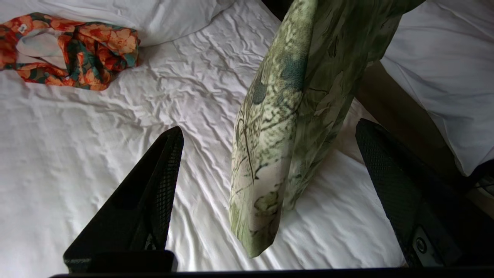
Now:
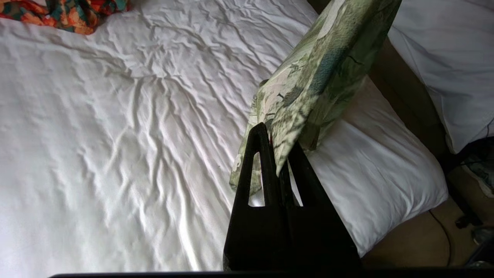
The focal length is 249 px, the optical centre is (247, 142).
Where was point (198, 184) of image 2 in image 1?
[206, 226]
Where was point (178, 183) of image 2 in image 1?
[186, 226]
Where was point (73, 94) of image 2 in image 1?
[88, 146]
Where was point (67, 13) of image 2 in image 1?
[84, 74]
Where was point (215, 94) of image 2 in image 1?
[218, 137]
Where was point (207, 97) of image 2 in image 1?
[211, 141]
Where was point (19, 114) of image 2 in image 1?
[40, 168]
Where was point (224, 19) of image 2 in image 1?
[224, 66]
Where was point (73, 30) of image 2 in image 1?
[89, 87]
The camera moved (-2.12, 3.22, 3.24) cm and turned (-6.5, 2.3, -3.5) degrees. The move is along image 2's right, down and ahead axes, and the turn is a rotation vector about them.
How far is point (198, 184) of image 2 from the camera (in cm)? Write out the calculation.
Match in image 1: (206, 226)
Lens distortion: small
With the camera's turn undone = (206, 226) rotated by (6.5, -2.3, 3.5) degrees = (193, 193)
Parallax in y = 193 − 184 = 9 px, too small to triangulate
Estimated depth ≈ 60.8 cm
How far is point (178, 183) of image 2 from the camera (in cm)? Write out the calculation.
Match in image 1: (186, 226)
Lens distortion: small
With the camera's turn undone = (186, 226) rotated by (6.5, -2.3, 3.5) degrees = (173, 192)
Parallax in y = 192 − 183 = 9 px, too small to triangulate
Estimated depth ≈ 60.2 cm
